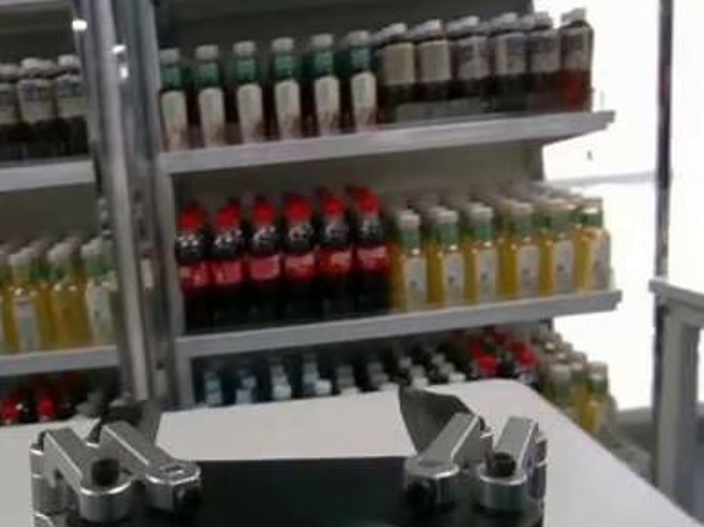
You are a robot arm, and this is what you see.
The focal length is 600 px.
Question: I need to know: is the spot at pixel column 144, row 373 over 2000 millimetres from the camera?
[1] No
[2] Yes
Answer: 1

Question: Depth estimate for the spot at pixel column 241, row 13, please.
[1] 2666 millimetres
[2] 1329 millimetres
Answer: 2

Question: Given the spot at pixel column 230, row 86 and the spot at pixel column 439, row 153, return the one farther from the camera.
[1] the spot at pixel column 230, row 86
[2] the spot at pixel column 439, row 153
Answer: 2

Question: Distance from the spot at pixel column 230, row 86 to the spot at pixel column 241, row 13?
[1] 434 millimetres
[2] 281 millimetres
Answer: 2

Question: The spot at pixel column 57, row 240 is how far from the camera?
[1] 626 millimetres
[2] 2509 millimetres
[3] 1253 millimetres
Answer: 3

